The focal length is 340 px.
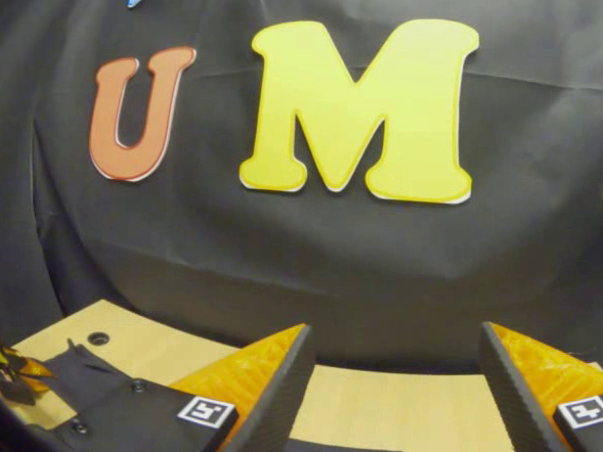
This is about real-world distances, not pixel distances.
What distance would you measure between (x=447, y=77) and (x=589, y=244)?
395 mm

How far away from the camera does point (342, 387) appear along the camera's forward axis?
0.554 meters

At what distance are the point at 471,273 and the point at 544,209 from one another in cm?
16.5

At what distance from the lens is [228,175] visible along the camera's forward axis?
56.8cm

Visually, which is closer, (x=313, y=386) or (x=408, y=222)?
(x=408, y=222)

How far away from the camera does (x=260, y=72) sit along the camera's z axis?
0.515m

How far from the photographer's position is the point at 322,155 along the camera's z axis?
498 mm

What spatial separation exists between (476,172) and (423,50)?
0.766 feet

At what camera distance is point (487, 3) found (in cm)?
35.5

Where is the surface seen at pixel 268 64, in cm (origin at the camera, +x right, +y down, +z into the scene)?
(-7.4, -30.7, 50.3)

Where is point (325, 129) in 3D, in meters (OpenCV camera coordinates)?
(0.032, -0.169, 0.487)

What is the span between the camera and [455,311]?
0.495 m

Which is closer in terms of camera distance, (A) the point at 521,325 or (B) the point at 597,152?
(B) the point at 597,152

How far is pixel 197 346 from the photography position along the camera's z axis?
691 mm

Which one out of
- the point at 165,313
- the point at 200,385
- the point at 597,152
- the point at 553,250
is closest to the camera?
the point at 200,385

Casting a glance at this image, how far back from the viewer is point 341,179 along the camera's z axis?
49.6 centimetres

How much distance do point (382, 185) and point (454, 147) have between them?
12.6 cm

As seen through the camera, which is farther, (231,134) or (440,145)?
(231,134)

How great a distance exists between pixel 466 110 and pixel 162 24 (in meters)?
0.700

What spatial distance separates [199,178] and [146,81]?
0.298 meters

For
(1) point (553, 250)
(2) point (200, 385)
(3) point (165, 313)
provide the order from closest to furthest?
(2) point (200, 385), (1) point (553, 250), (3) point (165, 313)

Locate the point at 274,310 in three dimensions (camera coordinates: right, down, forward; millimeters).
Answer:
(-56, 178, 598)

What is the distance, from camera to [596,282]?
1.288ft
